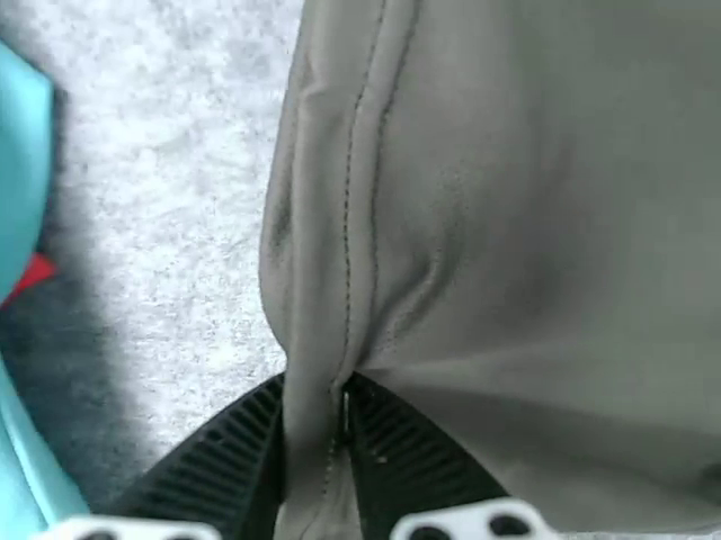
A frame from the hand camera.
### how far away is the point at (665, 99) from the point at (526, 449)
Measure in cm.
~8.5 centimetres

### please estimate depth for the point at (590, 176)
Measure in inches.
4.4 inches.

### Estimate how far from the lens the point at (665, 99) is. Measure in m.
The point at (665, 99) sits about 0.104 metres away.

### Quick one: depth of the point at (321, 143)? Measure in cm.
10.4 centimetres.

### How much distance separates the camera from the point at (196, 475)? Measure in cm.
It's about 8.3 centimetres away.

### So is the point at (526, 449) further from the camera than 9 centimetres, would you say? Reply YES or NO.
YES.

